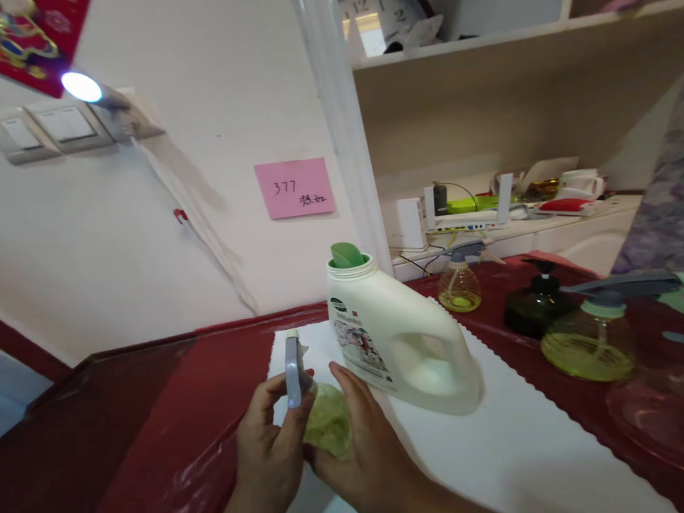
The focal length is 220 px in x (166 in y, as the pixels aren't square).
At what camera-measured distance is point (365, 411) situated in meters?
0.242

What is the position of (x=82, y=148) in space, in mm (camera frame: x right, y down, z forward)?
(-440, -242, 339)

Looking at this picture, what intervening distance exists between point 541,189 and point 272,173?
987 millimetres

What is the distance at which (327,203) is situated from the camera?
473mm

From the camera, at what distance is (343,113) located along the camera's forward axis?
40.2 cm

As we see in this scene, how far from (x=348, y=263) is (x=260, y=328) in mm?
419

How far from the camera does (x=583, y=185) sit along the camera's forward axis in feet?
2.443

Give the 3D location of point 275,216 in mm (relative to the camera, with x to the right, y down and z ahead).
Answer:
(-144, -114, 466)

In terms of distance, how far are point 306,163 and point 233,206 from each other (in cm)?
18.7

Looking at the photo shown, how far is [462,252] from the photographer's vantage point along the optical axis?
17.06 inches

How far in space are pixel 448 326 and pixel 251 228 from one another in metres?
0.418

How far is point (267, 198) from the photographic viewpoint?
1.460 ft

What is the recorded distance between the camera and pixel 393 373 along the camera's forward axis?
29.4cm

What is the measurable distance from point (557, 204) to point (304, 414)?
0.919 m

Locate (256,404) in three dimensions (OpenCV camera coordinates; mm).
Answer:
(-88, 197, 219)

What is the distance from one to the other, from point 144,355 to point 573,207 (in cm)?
124.0

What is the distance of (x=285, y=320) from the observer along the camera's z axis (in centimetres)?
55.9

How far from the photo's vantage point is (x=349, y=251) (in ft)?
0.899
